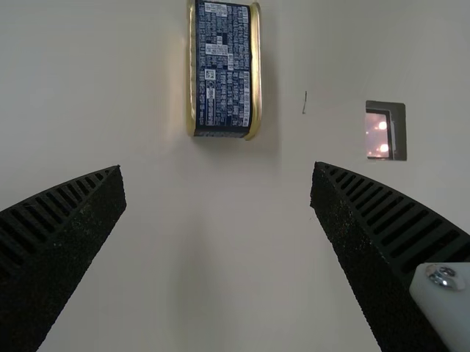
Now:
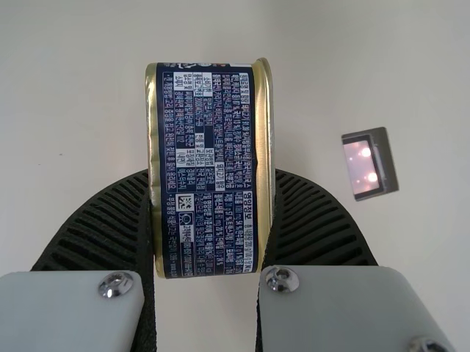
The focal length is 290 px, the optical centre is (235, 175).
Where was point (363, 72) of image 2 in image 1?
[393, 57]
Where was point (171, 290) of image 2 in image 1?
[200, 191]
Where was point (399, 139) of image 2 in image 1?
[413, 121]
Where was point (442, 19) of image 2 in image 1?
out of view
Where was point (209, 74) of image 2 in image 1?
moved
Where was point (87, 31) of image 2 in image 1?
out of view
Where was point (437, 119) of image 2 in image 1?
[450, 113]
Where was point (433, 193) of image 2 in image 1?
[435, 175]
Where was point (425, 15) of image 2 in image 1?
[457, 22]
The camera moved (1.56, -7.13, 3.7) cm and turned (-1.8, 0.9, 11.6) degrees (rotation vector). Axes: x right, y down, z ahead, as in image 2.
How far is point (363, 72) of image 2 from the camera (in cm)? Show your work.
Match in image 1: (393, 57)
Lens distortion: small
Without the rotation = (393, 57) rotated by (1.8, -0.9, -11.6) degrees = (362, 18)
Parallax in y = 18 − 72 = -54 px
Pixels from centre = 18 − 175 = -157 px
Depth = (focal length × move down − pixels from centre × move ahead) / parallax = (290 × (-7.13) − (-157) × 3.7) / (-54) = (-2067.7 − (-580.9)) / (-54) = -1486.8 / (-54) = 27.5 cm
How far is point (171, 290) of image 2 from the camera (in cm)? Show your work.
Match in image 1: (200, 191)
Lens distortion: small
Without the rotation = (200, 191) rotated by (1.8, -0.9, -11.6) degrees = (198, 189)
Parallax in y = 189 − 290 = -101 px
Pixels from centre = 189 − 175 = 14 px
Depth = (focal length × move down − pixels from centre × move ahead) / parallax = (290 × (-7.13) − 14 × 3.7) / (-101) = (-2067.7 − 51.8) / (-101) = -2119.5 / (-101) = 21.0 cm
